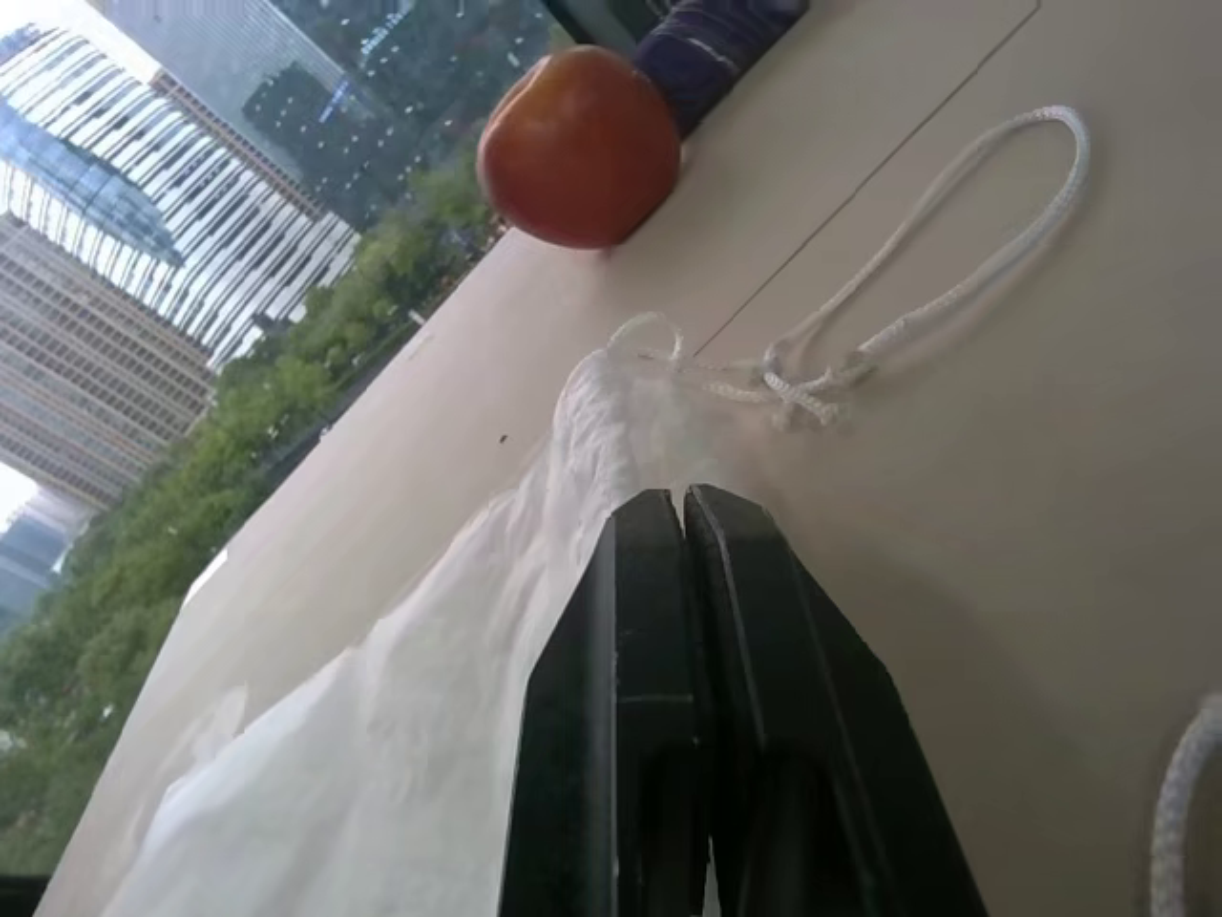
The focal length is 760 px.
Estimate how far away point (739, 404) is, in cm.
17.7
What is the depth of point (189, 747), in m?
0.35
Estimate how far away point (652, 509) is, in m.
0.09
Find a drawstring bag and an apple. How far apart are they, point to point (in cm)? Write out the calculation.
Drawstring bag: pixel (358, 801), depth ≈ 17.7 cm
Apple: pixel (579, 144), depth ≈ 30.6 cm
Offset across the image ≈ 21.6 cm
Depth offset = 30.6 − 17.7 = 12.9 cm
Straight-line distance = √(offset across the image² + depth offset²) = √(21.6² + 12.9²) = 25.2 cm
